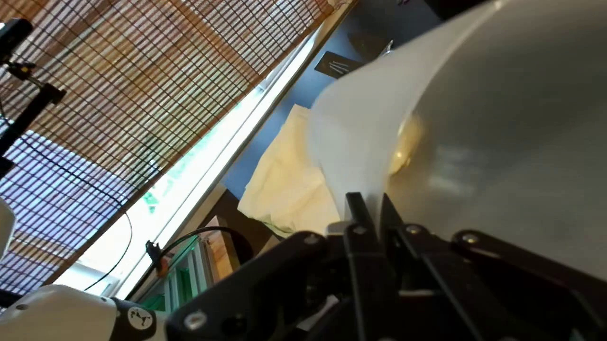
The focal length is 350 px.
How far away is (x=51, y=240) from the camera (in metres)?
1.258

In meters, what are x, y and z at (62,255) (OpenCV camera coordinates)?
(-0.901, 0.306, 1.295)

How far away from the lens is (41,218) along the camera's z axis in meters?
1.214

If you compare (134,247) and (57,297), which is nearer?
(57,297)

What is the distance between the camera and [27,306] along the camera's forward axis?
1.303ft

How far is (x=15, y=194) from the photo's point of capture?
3.789 feet

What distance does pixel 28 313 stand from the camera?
0.391m

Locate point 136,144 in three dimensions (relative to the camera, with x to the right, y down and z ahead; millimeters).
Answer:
(-616, -106, 1274)

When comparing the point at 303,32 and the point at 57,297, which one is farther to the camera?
the point at 303,32

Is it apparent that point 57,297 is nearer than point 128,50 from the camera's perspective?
Yes

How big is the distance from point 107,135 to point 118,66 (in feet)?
0.803

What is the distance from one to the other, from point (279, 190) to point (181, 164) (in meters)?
0.947

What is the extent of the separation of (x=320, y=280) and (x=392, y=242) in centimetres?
3.1

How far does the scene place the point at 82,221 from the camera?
1280 mm

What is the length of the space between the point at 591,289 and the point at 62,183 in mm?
1441

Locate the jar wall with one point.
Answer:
[374,119]

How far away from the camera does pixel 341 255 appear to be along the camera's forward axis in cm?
12.1

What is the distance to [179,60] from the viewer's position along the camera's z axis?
1235 mm
